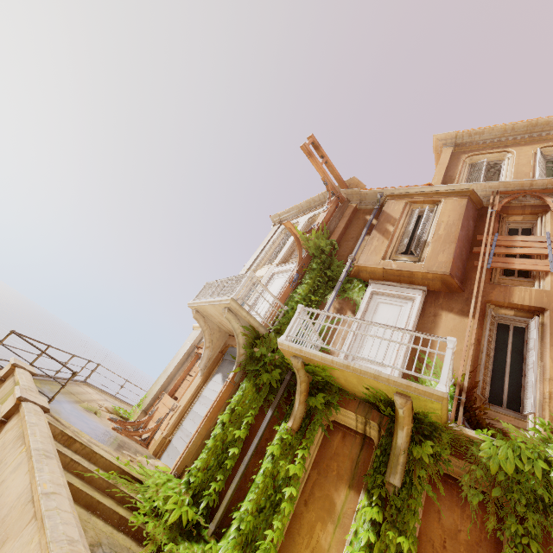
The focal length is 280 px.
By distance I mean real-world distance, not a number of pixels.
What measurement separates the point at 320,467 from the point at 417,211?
8.85 metres

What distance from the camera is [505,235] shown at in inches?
349

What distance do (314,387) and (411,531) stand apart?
2998 millimetres

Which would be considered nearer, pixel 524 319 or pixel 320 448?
pixel 320 448

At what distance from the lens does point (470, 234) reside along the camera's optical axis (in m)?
8.97

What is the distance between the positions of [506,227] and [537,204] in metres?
1.11

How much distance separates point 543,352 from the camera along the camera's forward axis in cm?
625

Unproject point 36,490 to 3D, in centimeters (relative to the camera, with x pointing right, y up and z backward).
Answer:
(-230, -205, -265)

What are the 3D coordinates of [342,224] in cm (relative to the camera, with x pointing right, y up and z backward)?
(279, 220, -1166)

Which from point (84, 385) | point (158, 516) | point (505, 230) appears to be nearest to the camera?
point (158, 516)

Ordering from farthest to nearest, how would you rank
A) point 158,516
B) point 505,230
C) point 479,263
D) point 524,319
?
1. point 505,230
2. point 479,263
3. point 524,319
4. point 158,516

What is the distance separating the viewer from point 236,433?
7156 millimetres

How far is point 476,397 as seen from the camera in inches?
244

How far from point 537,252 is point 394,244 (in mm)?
3738

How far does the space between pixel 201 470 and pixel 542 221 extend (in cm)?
1217

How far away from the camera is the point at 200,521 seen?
618 centimetres

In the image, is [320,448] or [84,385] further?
[84,385]

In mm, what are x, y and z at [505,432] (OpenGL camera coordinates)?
(4514, -3080, -5461)

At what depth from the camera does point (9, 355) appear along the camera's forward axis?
182 feet

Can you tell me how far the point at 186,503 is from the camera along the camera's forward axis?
6.18 meters

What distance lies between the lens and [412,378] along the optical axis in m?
6.83

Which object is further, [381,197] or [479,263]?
[381,197]

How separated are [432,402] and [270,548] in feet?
13.7
